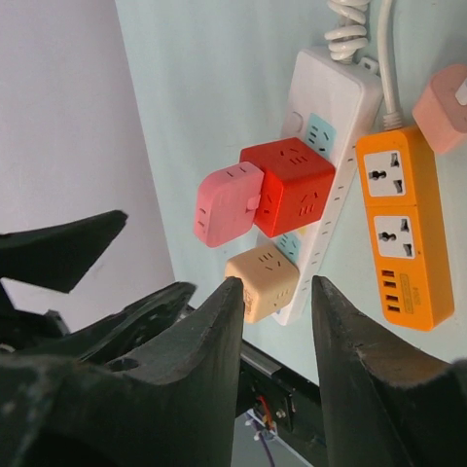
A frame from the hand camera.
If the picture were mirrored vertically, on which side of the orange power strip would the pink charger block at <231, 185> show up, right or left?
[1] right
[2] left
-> 2
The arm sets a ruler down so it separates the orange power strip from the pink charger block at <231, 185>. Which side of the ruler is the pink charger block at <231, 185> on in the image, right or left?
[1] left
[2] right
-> 1
